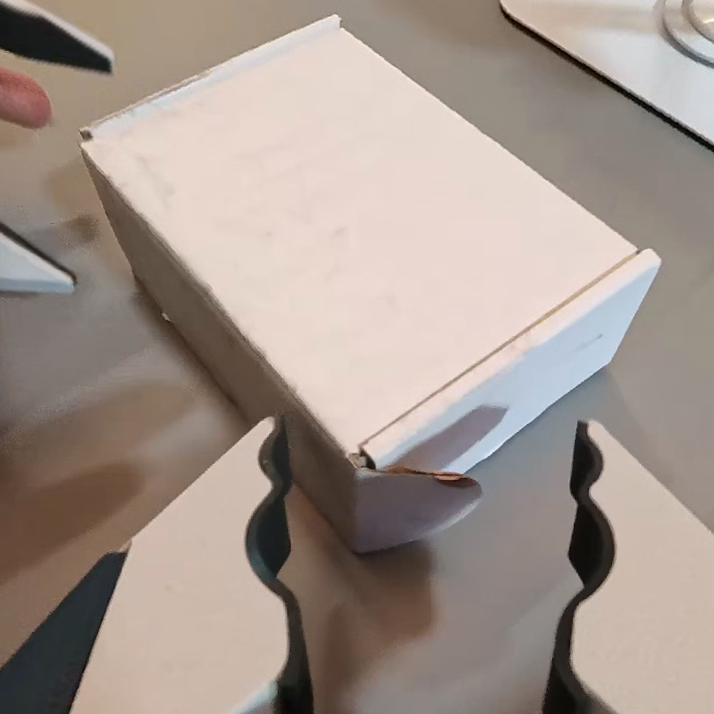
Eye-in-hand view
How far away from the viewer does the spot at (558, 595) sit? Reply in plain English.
That's 16.1 centimeters.
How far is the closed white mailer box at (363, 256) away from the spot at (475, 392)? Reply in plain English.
My estimate is 5.4 centimeters.
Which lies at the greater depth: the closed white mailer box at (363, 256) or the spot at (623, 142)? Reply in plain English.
It's the spot at (623, 142).
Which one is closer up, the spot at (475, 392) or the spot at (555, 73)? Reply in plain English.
Closer: the spot at (475, 392)
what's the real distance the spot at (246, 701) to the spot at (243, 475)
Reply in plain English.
It's about 5.0 centimeters.
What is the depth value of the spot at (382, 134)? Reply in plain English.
The depth is 20.6 centimeters.
